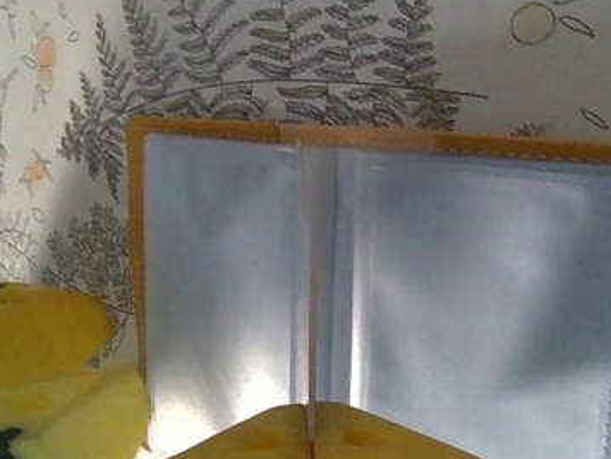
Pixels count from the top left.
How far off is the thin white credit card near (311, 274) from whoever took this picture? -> ~15.4 cm.
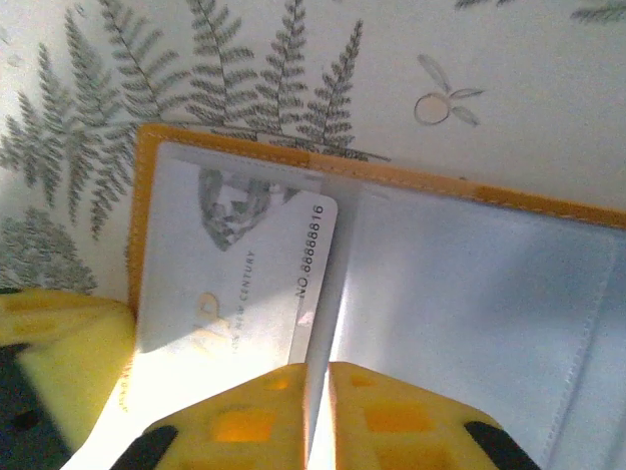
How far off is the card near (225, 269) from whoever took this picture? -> ~11.2 cm.
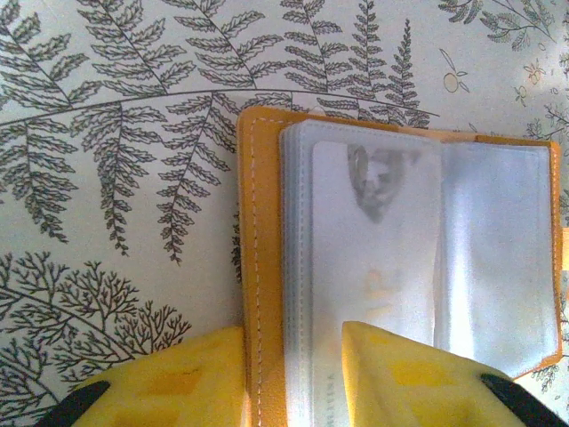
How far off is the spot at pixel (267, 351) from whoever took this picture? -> ~8.9 cm.
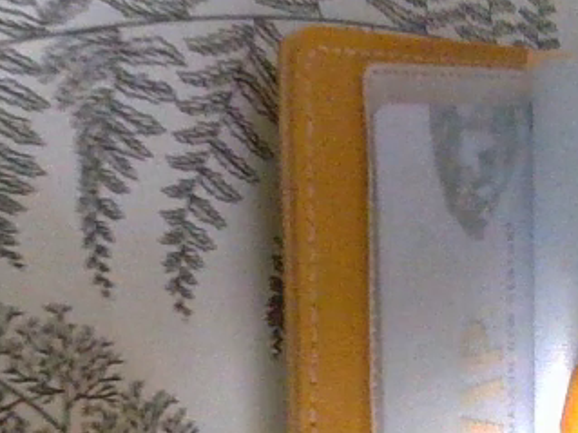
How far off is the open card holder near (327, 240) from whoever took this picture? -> ~10.3 cm.
